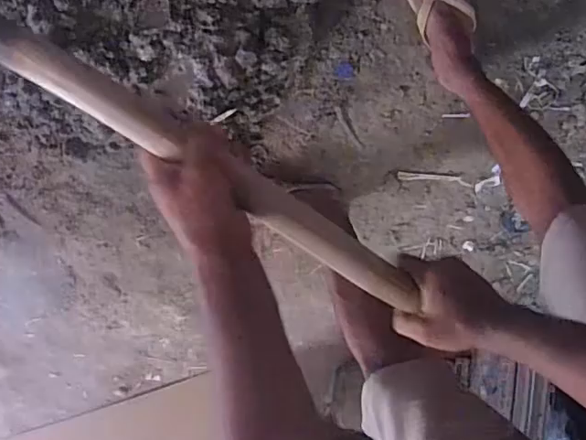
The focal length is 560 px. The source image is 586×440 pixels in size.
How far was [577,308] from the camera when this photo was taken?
2.032 feet

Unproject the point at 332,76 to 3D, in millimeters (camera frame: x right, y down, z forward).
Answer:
(73, -259, 1000)

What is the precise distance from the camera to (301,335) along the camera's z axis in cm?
134.3

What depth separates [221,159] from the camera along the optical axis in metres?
0.453

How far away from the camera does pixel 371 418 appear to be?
767 millimetres

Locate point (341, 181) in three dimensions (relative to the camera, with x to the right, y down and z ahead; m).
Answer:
(0.097, -0.076, 1.116)

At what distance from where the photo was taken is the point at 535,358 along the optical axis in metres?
0.451

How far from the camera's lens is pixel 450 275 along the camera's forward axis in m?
0.511

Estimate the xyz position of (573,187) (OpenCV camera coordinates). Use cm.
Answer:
(39.9, -4.3, 73.1)

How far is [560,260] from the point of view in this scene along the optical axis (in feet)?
2.141

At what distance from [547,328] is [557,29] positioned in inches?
29.63

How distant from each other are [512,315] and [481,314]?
30mm

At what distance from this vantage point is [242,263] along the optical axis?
444 millimetres

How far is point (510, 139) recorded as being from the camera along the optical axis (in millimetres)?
794
